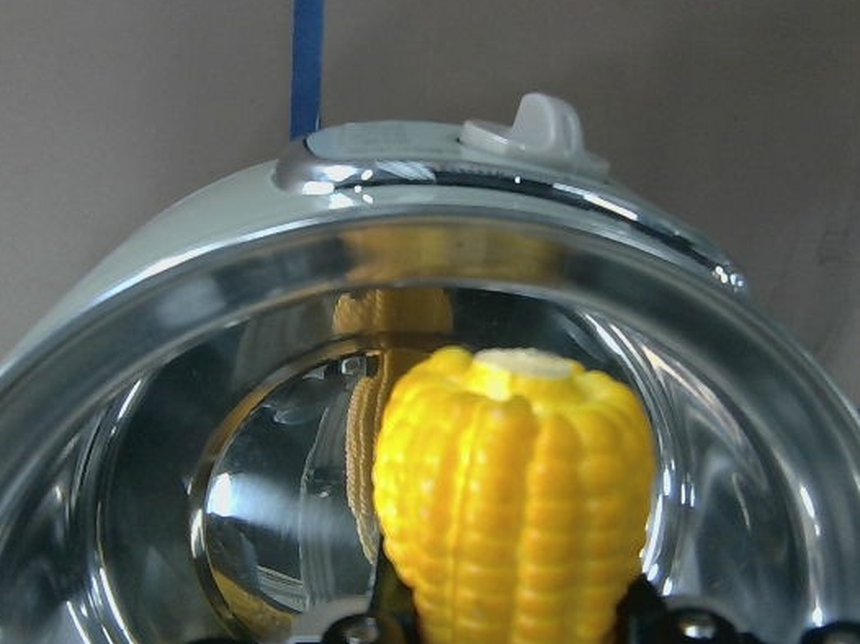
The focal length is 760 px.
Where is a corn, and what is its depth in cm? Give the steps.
Position in the image: (515, 473)
Opposite edges: (376, 514), (646, 514)
Size in pixels = 646 - 376 = 270 px
Physical size ≈ 4.7 cm
Depth = focal length × physical size / size in pixels = 760 × 4.7 / 270 = 13.2 cm
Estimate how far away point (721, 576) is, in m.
0.219
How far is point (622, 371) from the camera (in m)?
0.226
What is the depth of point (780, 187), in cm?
29.4
